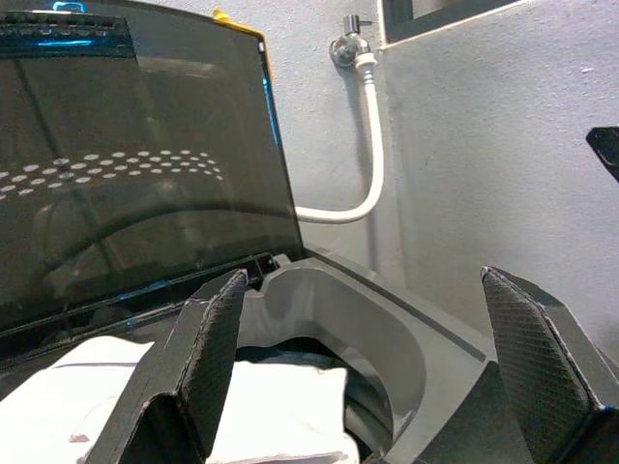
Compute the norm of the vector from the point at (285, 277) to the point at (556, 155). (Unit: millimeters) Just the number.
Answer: 429
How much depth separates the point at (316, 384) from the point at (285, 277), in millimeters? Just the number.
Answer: 74
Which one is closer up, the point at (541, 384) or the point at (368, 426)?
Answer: point at (541, 384)
